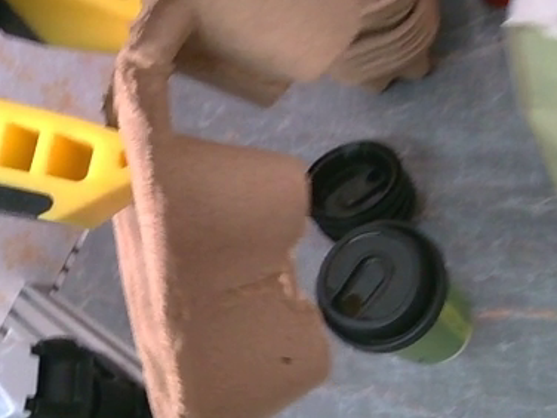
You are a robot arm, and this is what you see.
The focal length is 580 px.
Query: Distance of point (159, 86) from the lens? Tell me briefly.
Result: 0.125 metres from the camera.
Query: ok so point (508, 215) and point (138, 146), which one is further away from the camera in this shot
Answer in a sentence.
Result: Point (508, 215) is deeper.
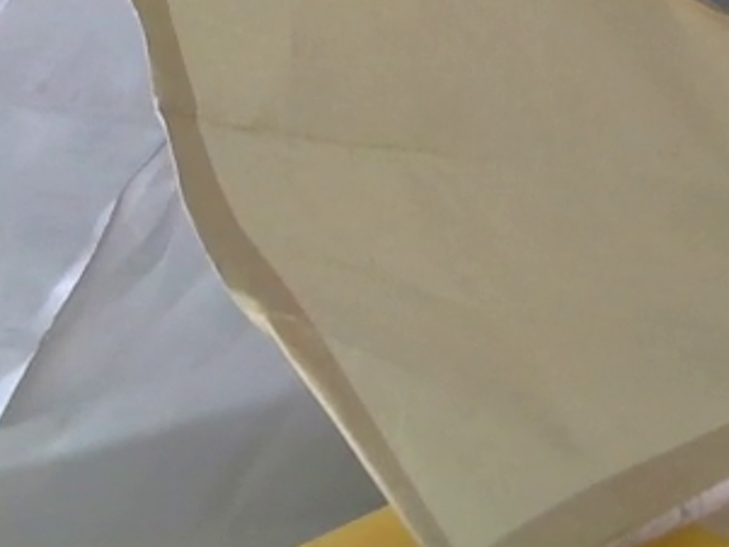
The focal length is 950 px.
Query: Distance of point (69, 187) from the lens? Tell me briefly.
Result: 0.204 metres from the camera.
Query: ok so point (478, 398) and point (83, 160), which one is further away from the camera in this shot
Answer in a sentence.
Result: Point (83, 160) is deeper.
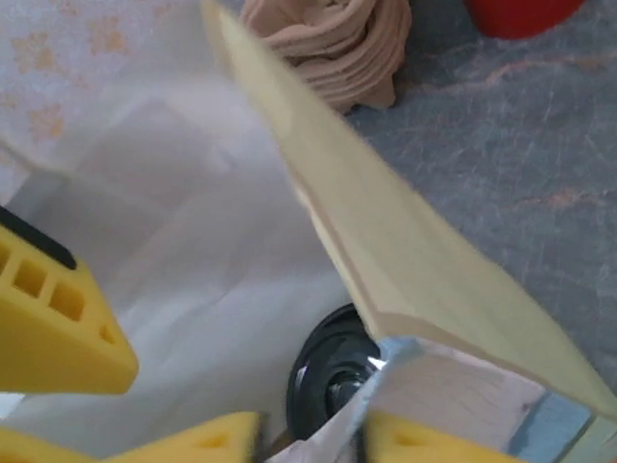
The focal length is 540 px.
Query: Distance of point (64, 66) from the lens? Tell me briefly.
Result: 0.704 metres from the camera.
Query: ok so point (15, 456) and point (532, 25), which one is further away from the camera in this shot
Answer in a sentence.
Result: Point (532, 25) is deeper.
